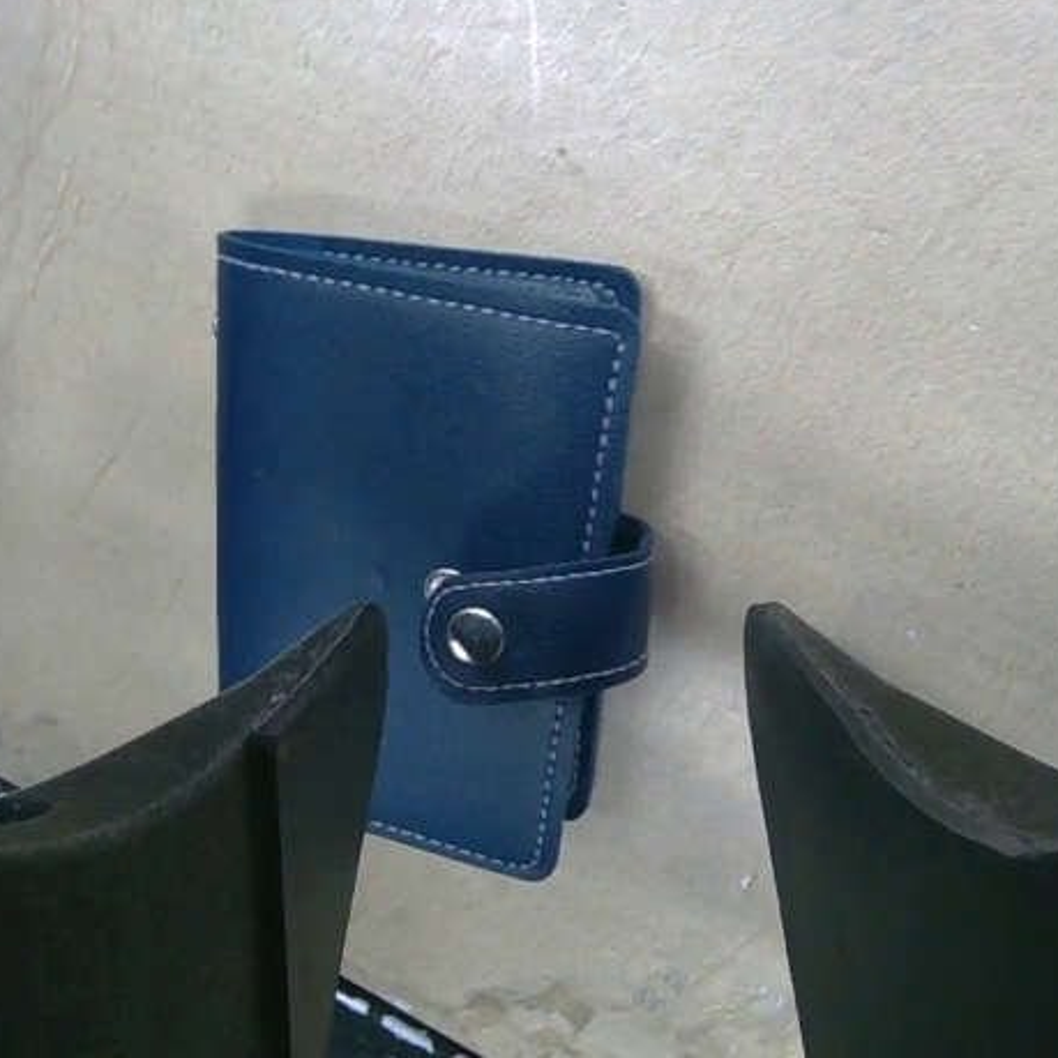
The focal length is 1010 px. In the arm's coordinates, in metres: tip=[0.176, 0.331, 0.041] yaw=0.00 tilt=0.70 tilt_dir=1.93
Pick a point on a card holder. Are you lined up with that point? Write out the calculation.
Card holder: pixel (422, 365)
Spot straight below the gripper: (579, 605)
Gap right in the picture ≈ -0.026 m
Gap up in the picture ≈ 0.036 m
Picture right, in the arm's axes = (cos(yaw), sin(yaw)) = (cos(0.00), sin(0.00)) = (1.000, 0.000)
Picture up, in the arm's axes = (-sin(yaw), cos(yaw)) = (0.000, 1.000)
Move = gap right * picture right + gap up * picture up = -0.026 * (1.000, 0.000) + 0.036 * (0.000, 1.000) = (-0.026, 0.036) m
New position = tip + move = (0.176, 0.331) + (-0.026, 0.036) = (0.150, 0.367) m
Distance to move = sqrt((-0.026)^2 + 0.036^2) = 0.044 m
Lined up (within 0.02 m)? 0.044 >= 0.02, so no
